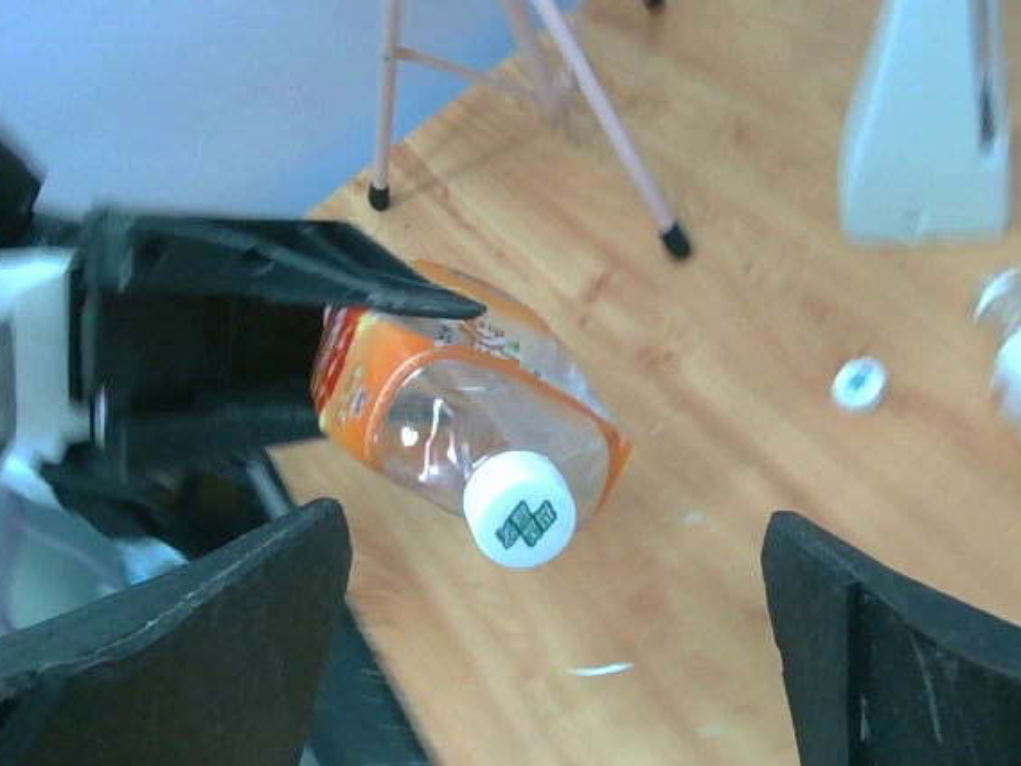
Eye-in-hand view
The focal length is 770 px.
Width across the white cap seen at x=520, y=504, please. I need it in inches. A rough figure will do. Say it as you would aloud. One inch
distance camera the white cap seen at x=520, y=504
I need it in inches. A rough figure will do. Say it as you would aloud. Eight inches
